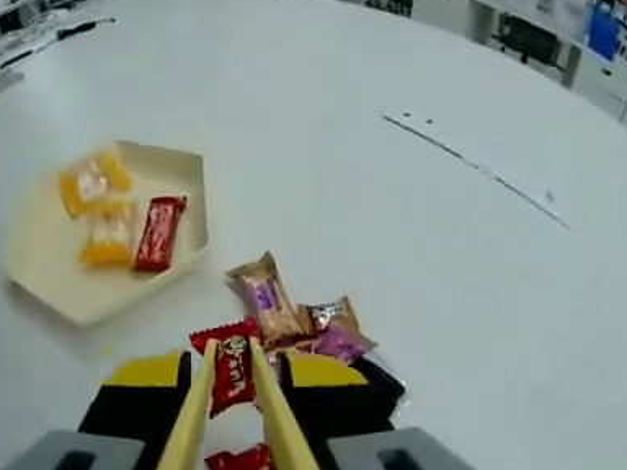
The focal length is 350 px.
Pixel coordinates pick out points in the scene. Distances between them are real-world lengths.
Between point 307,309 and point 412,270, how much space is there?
103mm

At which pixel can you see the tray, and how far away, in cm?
(40,265), 24.4 cm

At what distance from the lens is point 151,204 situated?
11.59 inches

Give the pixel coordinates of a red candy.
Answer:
[232, 374]

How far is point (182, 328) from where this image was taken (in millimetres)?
239

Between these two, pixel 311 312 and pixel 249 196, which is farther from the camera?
pixel 249 196

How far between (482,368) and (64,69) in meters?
0.902

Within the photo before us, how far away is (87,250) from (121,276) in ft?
0.128

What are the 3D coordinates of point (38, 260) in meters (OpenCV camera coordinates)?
(-0.252, 0.031, 0.246)

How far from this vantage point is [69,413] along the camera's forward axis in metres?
0.177

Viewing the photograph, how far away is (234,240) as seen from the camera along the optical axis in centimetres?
29.8

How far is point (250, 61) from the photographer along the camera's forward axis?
1.846 ft

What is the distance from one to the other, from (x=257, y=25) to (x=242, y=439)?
2.765 feet

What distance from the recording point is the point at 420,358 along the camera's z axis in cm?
24.2

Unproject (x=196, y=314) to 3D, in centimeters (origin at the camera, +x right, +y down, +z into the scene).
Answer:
(-8.7, 6.2, 24.9)

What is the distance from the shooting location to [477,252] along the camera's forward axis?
31.2 centimetres

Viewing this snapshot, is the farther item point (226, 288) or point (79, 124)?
point (79, 124)

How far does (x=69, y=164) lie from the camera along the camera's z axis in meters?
0.297

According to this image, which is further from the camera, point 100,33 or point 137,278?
point 100,33

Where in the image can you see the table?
(456, 247)
